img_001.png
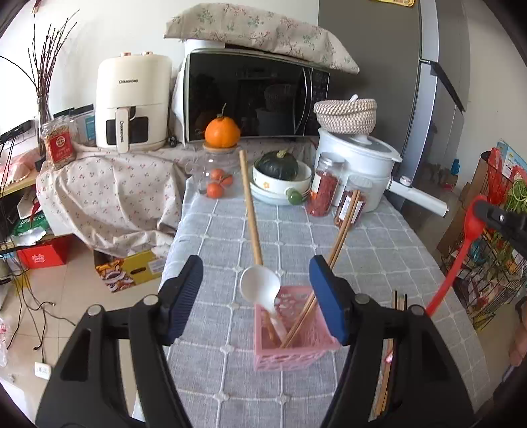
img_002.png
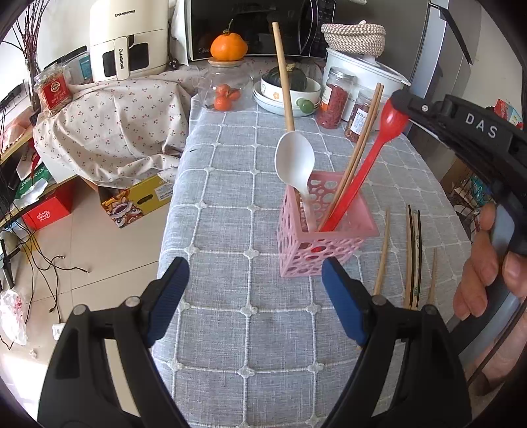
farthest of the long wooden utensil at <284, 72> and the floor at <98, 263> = floor
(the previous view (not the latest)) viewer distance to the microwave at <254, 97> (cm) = 49.5
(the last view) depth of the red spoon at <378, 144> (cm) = 16.0
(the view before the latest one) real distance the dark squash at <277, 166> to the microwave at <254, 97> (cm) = 21.2
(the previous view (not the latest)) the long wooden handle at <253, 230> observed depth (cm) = 16.7
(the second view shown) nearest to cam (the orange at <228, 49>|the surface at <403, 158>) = orange at <228, 49>
